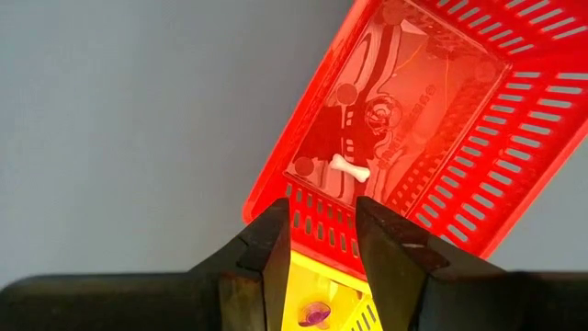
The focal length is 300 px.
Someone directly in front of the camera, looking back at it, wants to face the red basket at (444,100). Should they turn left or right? left
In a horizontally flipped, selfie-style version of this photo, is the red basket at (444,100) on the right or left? left
